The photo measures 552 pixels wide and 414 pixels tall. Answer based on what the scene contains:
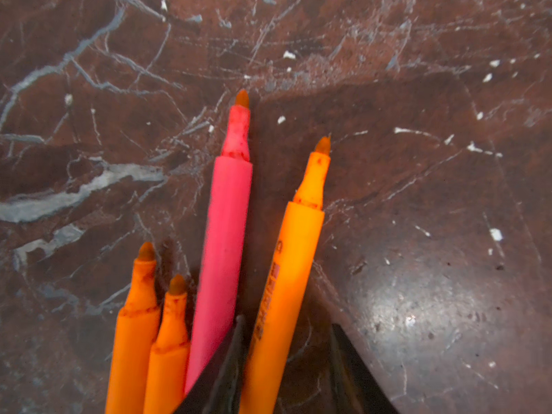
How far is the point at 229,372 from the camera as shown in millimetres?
75

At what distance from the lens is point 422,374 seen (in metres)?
0.093

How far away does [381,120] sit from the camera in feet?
0.310

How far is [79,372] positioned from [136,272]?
0.189 ft

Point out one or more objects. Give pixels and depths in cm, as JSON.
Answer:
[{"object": "orange pen", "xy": [288, 257], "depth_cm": 8.6}, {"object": "pink pen", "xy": [223, 244], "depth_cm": 8.9}]

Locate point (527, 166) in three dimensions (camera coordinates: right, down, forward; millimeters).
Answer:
(101, -15, 88)

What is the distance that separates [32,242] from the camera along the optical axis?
0.112m

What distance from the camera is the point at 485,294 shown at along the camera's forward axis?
0.090 m

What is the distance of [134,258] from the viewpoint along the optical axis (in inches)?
4.19

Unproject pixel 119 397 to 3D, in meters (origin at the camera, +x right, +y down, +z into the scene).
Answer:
(-0.061, 0.070, 0.094)

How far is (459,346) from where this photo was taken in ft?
0.299

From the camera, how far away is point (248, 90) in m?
0.101

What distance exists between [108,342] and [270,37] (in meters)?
0.145

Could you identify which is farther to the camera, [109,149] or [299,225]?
[109,149]

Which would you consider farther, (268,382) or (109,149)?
(109,149)

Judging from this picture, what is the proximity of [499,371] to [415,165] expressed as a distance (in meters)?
0.084
